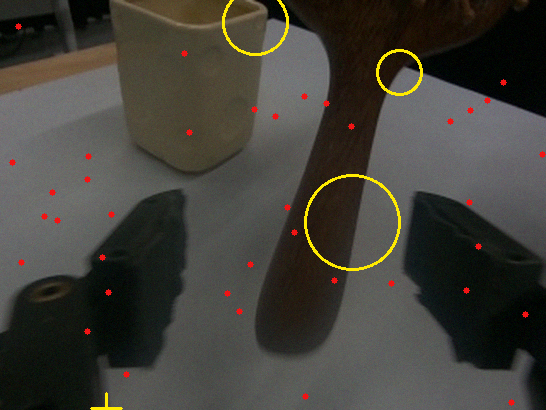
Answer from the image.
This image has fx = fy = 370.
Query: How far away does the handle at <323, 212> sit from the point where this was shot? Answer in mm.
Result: 122
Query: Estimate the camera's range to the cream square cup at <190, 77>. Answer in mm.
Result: 223
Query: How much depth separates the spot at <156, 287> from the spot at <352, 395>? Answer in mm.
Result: 103
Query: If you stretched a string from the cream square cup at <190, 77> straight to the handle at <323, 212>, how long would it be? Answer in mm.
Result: 145
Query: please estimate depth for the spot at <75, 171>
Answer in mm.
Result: 267
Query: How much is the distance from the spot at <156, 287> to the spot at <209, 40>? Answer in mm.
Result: 179
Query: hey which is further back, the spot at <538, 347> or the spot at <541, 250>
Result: spot at <541, 250>
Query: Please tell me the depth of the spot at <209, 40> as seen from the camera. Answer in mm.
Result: 214
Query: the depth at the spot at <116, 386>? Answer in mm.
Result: 165
